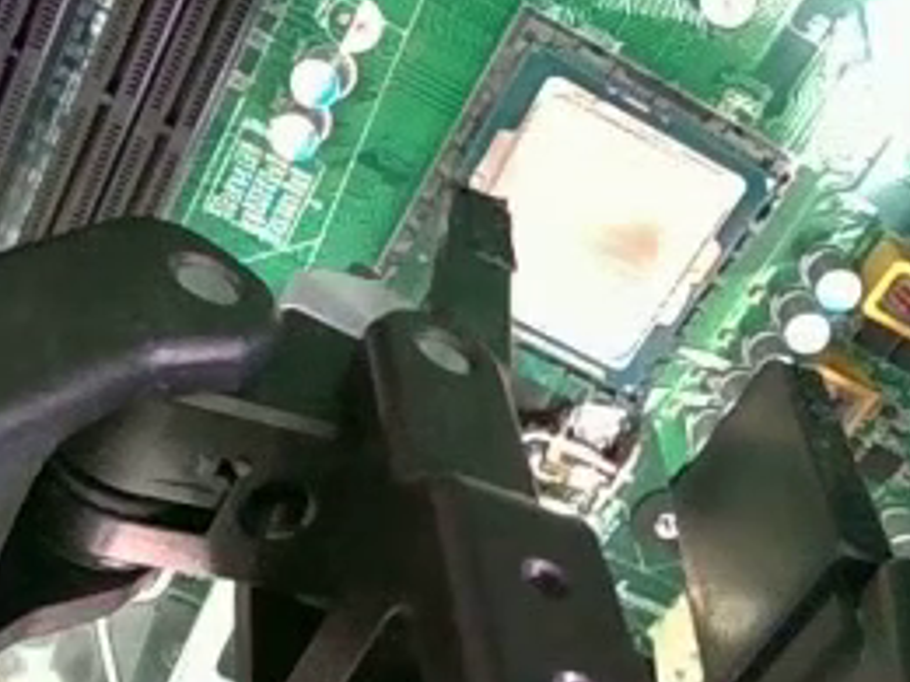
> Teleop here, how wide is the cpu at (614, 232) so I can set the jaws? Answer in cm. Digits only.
3.4
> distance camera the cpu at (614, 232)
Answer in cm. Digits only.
18.6
